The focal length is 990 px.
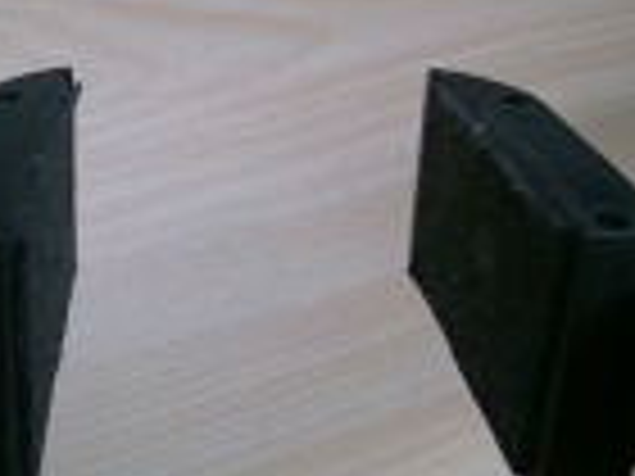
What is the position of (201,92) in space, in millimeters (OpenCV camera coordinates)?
(-30, -37, 245)

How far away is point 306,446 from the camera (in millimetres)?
208

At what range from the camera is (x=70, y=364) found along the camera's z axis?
0.637ft

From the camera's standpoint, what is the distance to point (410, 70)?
0.282m

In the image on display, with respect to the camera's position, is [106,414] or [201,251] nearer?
[106,414]

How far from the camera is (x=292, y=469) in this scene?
204 millimetres

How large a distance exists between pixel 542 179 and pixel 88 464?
0.124 m

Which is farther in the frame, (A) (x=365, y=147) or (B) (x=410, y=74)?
(B) (x=410, y=74)

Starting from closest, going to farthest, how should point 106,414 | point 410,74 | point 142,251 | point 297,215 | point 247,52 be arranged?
point 106,414, point 142,251, point 297,215, point 247,52, point 410,74

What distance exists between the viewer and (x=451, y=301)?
0.110 meters

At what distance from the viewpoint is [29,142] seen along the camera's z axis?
0.091 meters

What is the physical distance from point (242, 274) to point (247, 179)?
2.7 cm

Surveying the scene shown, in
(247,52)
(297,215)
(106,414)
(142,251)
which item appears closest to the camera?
(106,414)

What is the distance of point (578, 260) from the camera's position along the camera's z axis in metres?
0.083

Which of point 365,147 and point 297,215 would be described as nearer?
point 297,215

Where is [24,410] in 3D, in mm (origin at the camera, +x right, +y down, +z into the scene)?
(-26, 15, 85)

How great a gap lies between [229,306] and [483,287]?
0.123 m

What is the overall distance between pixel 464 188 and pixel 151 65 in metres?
0.155

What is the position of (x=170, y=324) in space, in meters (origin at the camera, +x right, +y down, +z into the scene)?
(-0.032, 0.018, 0.209)

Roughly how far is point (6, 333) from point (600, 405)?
5.1 cm

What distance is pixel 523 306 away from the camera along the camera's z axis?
0.299ft

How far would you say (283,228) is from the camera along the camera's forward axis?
234 mm

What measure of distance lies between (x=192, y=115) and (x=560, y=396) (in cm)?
16.6
